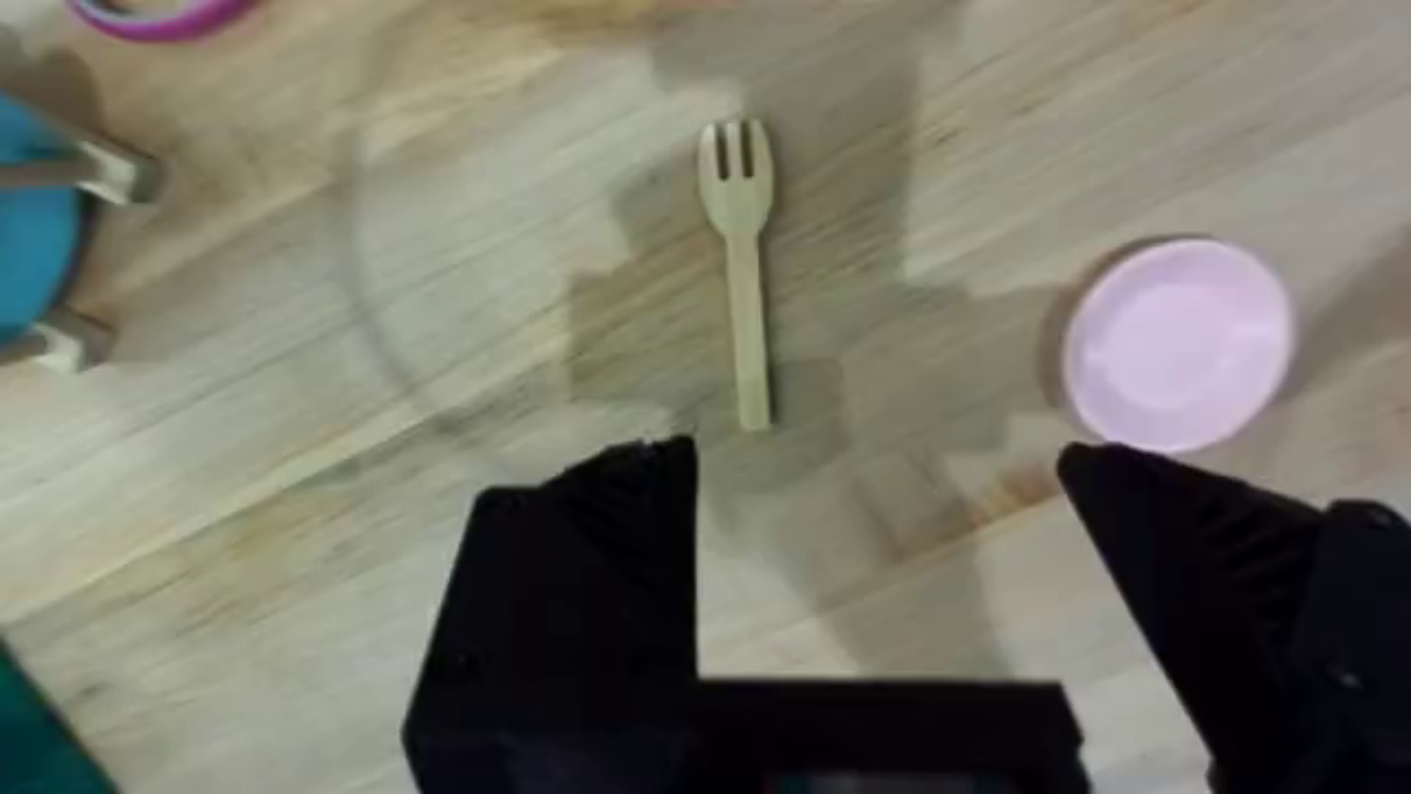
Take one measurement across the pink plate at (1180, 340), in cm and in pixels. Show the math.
Physical span ≈ 8.6 cm
Edges: (1061, 346), (1295, 346)
Span in the image = 1295 - 1061 = 234 px
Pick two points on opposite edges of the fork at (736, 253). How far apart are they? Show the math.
Physical span ≈ 10.6 cm
Edges: (736, 117), (736, 411)
Span in the image = 411 - 117 = 294 px
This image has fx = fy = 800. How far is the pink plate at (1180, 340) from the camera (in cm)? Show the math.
Distance from the camera = focal length × physical span / span in the image = 800 × 8.6 / 234 = 29.4 cm
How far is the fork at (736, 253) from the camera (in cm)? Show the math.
Distance from the camera = focal length × physical span / span in the image = 800 × 10.6 / 294 = 28.8 cm
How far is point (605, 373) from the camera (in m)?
0.305
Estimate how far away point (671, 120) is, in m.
0.278
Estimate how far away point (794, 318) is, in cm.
29.8
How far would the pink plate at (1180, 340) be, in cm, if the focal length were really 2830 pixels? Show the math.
Distance from the camera = focal length × physical span / span in the image = 2830 × 8.6 / 234 = 104.0 cm
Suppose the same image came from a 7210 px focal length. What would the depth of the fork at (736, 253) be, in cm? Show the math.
Distance from the camera = focal length × physical span / span in the image = 7210 × 10.6 / 294 = 260.0 cm
